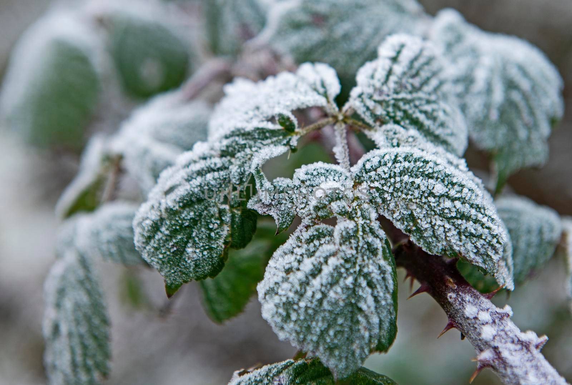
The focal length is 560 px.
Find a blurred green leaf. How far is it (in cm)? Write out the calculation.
Position in the image: (147, 55)
Edge pixels: (110, 18), (178, 85)
Span in the image = √((178 − 110)² + (85 − 18)²) = 95 px
True span ≈ 3.5 cm
Depth = focal length × true span ÷ span in the image = 560 × 3.5 ÷ 95 = 20.6 cm
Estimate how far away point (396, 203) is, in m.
0.100
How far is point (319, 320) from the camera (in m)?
0.094
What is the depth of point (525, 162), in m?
0.136
